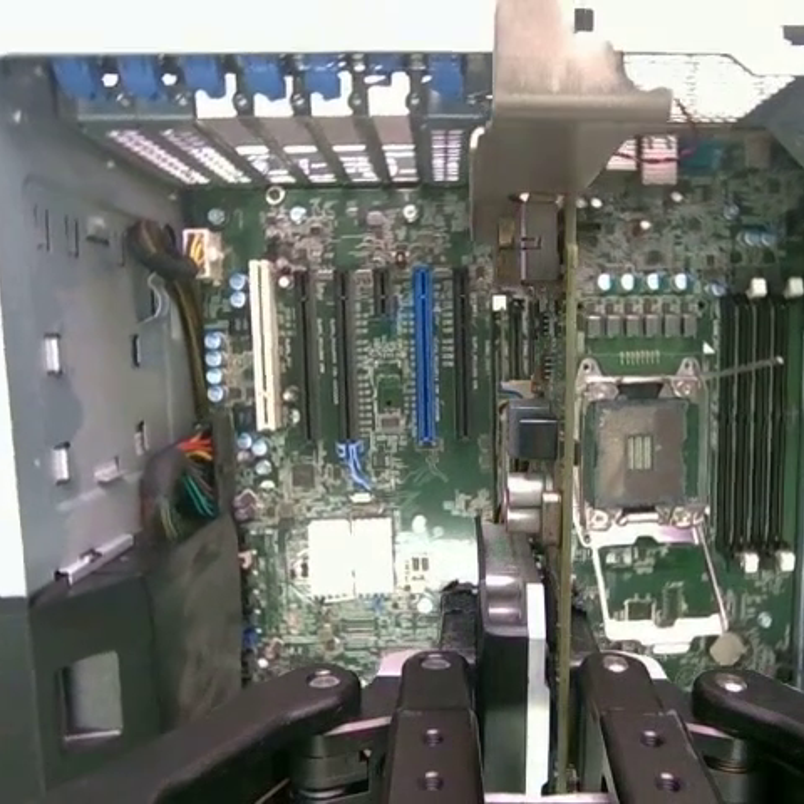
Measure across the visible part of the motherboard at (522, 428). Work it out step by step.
Real size ≈ 30.3 cm
Endpoints: (236, 457), (796, 402)
Size in the image = sqrt((796 - 236)^2 + (457 - 402)^2) = 563 px
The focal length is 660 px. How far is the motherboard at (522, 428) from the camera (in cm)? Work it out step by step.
Distance from the camera = focal length * real size / size in the image = 660 * 30.3 / 563 = 35.5 cm
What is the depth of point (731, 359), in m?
0.36
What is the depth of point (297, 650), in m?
0.36
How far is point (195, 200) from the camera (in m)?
0.34
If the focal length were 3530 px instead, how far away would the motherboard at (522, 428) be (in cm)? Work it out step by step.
Distance from the camera = focal length * real size / size in the image = 3530 * 30.3 / 563 = 190.0 cm
